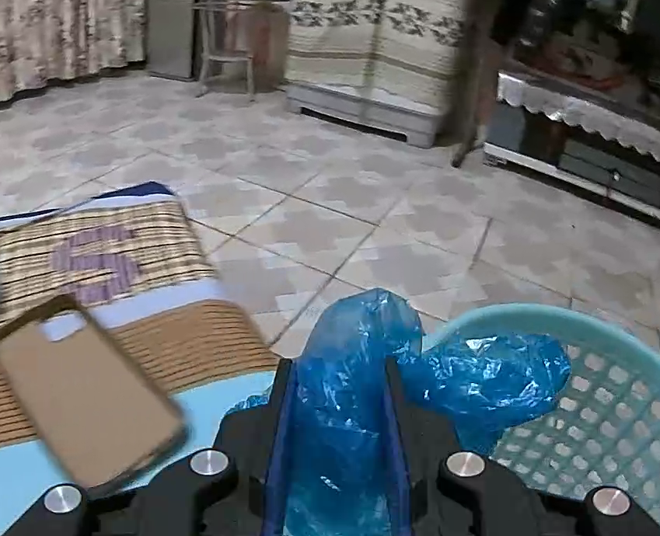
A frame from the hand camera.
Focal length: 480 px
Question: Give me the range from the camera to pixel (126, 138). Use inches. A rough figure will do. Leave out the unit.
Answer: 69

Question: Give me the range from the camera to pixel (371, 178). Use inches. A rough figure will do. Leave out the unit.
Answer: 67

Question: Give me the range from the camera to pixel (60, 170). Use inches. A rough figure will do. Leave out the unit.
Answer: 59

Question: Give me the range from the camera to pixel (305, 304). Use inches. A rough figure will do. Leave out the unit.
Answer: 43

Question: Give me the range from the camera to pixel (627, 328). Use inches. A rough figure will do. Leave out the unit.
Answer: 45

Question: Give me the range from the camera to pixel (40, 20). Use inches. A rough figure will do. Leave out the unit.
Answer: 78

